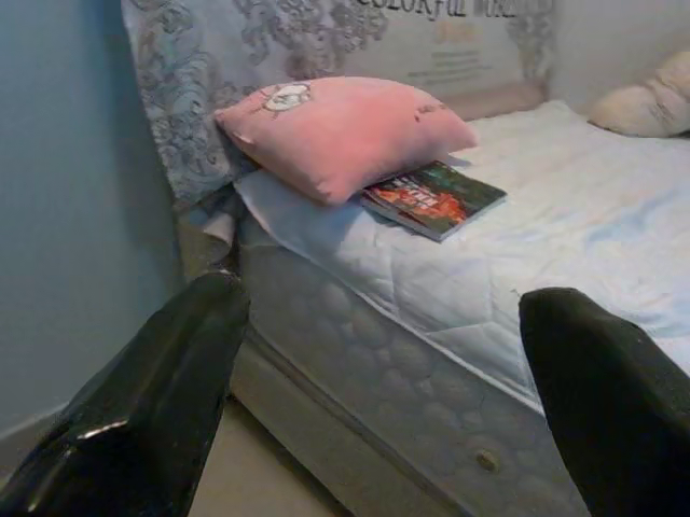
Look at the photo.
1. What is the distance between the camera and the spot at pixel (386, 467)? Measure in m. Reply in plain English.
The estimated depth of the spot at pixel (386, 467) from the camera is 0.678 meters.
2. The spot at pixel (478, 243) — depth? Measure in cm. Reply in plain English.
From where the picture was taken, the spot at pixel (478, 243) is about 57.7 centimeters away.
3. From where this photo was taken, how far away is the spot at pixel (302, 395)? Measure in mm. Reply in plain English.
The distance between the lens and the spot at pixel (302, 395) is 790 millimeters.
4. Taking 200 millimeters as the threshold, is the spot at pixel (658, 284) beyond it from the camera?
Yes
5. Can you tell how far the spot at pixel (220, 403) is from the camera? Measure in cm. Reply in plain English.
From the lens, the spot at pixel (220, 403) is about 8.2 centimeters away.
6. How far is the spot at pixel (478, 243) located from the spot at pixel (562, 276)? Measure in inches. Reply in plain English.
Between the spot at pixel (478, 243) and the spot at pixel (562, 276), the distance is 4.3 inches.
